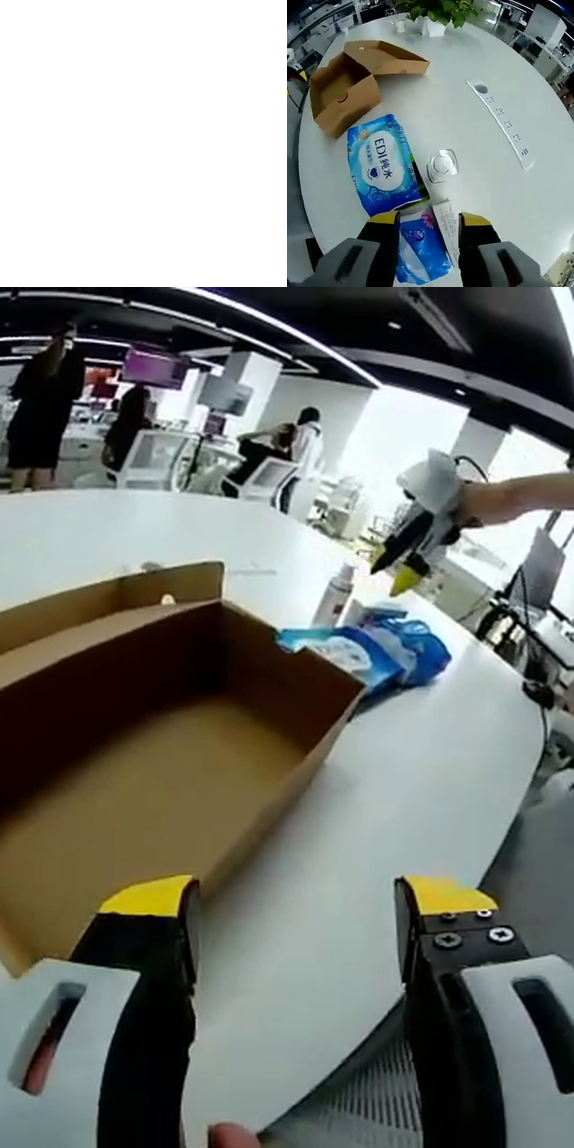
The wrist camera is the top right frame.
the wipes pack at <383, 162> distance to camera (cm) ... 20.3
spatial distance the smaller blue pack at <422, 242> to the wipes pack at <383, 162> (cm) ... 14.3
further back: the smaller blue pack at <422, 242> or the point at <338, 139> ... point at <338, 139>
